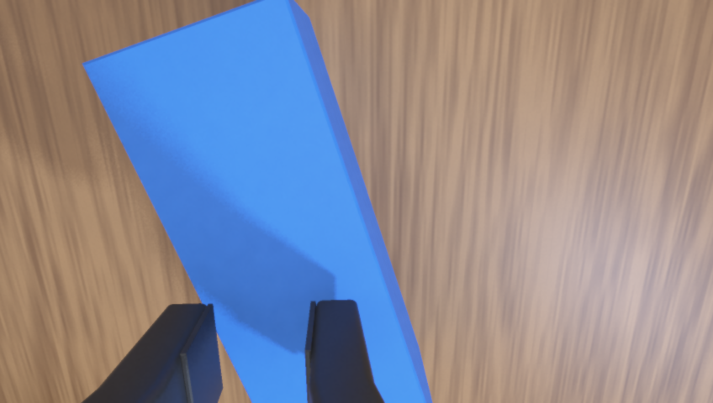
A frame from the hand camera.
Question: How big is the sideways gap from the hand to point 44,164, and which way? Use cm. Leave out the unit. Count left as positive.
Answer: 8.4

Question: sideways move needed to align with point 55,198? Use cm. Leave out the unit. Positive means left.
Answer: 8.3

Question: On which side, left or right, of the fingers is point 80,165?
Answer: left

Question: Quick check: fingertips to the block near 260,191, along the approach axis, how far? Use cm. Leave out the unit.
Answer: 0.6

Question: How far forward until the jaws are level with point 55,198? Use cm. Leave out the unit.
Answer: 6.4

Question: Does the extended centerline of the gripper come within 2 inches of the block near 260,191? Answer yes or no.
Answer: Yes

